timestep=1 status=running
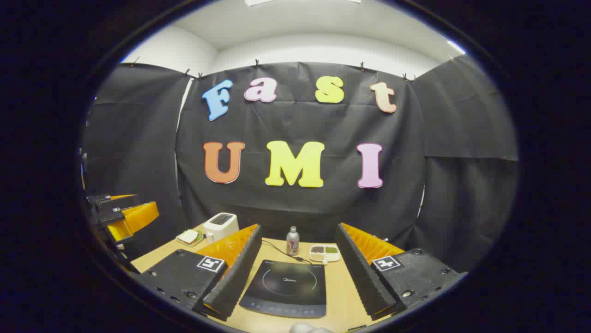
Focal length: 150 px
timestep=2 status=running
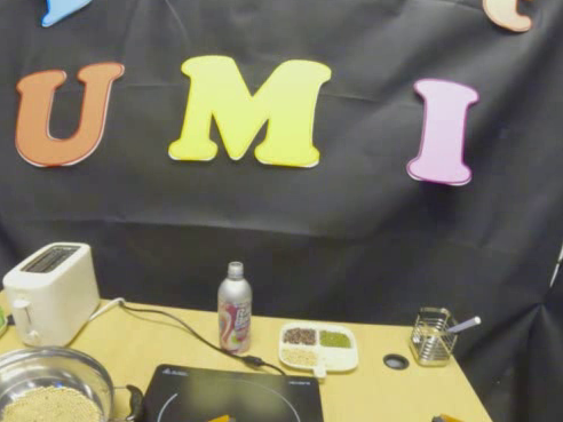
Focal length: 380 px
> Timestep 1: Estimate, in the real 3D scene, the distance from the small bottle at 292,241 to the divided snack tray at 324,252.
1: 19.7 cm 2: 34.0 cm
1
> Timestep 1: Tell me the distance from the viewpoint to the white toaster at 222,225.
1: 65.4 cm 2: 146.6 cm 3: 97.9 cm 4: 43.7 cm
1
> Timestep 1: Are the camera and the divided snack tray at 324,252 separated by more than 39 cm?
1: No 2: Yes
2
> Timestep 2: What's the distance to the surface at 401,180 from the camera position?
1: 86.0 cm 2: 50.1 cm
1
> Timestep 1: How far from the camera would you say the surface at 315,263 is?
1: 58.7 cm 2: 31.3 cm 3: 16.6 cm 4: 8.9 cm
1
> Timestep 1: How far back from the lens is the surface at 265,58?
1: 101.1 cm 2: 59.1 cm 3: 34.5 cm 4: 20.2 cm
1
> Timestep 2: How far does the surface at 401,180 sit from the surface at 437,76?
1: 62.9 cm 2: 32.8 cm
2
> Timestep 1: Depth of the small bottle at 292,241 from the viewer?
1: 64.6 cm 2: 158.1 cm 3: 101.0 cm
1
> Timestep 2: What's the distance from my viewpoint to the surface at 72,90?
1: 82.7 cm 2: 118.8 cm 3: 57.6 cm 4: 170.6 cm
1
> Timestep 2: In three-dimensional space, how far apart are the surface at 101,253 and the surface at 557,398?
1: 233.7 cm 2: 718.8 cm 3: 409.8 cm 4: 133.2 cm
4
